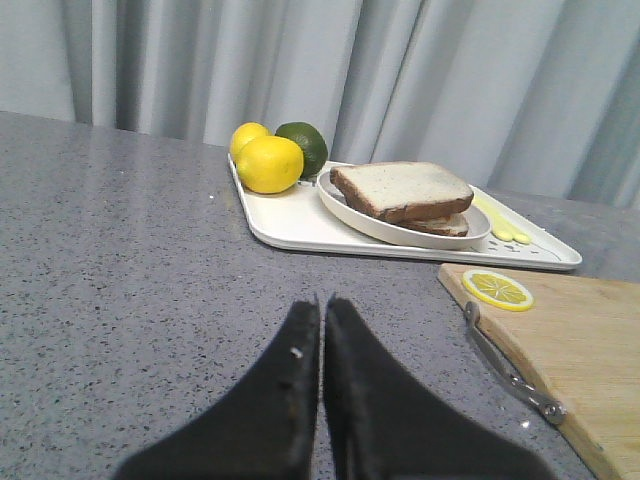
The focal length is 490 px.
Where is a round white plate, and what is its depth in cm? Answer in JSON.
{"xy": [392, 234], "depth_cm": 46.7}
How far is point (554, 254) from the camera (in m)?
0.58
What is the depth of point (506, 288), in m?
0.42
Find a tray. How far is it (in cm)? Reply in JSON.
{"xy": [290, 220], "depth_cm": 49.8}
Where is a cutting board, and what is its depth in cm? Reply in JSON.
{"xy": [572, 345], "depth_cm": 35.9}
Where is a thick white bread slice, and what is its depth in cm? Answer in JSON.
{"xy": [394, 192], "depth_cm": 51.4}
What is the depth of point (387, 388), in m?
0.08
